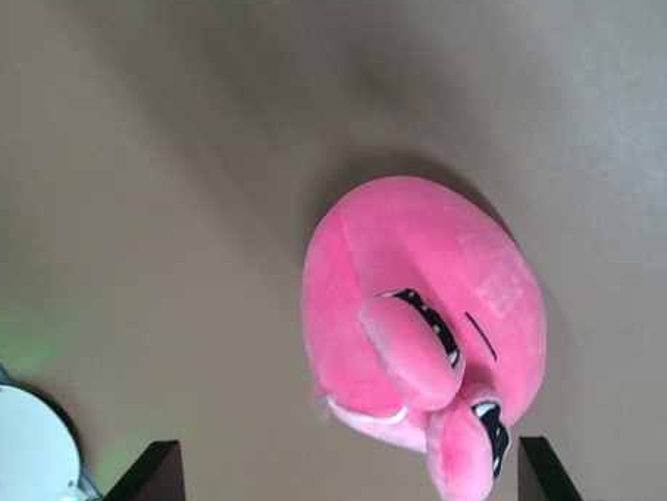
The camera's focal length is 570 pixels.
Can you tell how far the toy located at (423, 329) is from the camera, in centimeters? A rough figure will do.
26 cm

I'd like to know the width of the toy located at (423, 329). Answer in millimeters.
175 mm

